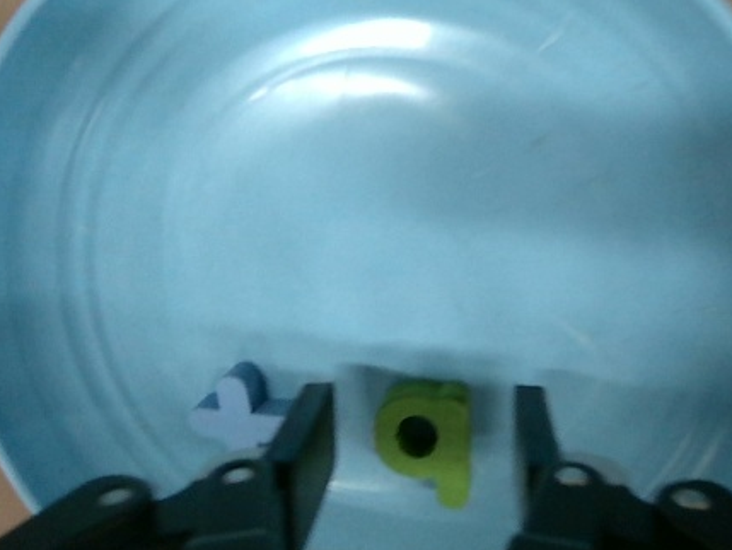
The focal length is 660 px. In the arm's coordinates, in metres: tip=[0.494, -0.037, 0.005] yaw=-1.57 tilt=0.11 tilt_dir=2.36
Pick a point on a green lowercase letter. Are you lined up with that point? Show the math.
Green lowercase letter: at (427, 438)
Going straight down, the gripper lands at: (422, 441)
Error right in the picture ≈ 0.000 m
Error up in the picture ≈ -0.001 m
Picture right, in the arm's axes = (cos(yaw), sin(yaw)) = (cos(-1.57), sin(-1.57)) = (0.001, -1.000)
Picture up, in the arm's axes = (-sin(yaw), cos(yaw)) = (1.000, 0.001)
Move = error right × picture right + error up × picture up = 0.000 × (0.001, -1.000) + (-0.001) × (1.000, 0.001) = (-0.001, 0.000) m
Target = tip + move = (0.494, -0.037) + (-0.001, 0.000) = (0.493, -0.037) m
Distance to move = √((-0.001)² + 0.000²) = 0.001 m
Lined up (within 0.02 m)? 0.001 < 0.02, so yes
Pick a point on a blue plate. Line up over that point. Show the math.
Blue plate: at (391, 120)
Going straight down, the gripper lands at: (422, 441)
Error right in the picture ≈ -0.006 m
Error up in the picture ≈ 0.080 m
Picture right, in the arm's axes = (cos(yaw), sin(yaw)) = (cos(-1.57), sin(-1.57)) = (0.001, -1.000)
Picture up, in the arm's axes = (-sin(yaw), cos(yaw)) = (1.000, 0.001)
Move = error right × picture right + error up × picture up = -0.006 × (0.001, -1.000) + 0.080 × (1.000, 0.001) = (0.080, 0.006) m
Target = tip + move = (0.494, -0.037) + (0.080, 0.006) = (0.574, -0.031) m
Distance to move = √(0.080² + 0.006²) = 0.080 m
Lined up already (within 0.02 m)? 0.080 ≥ 0.02, so no
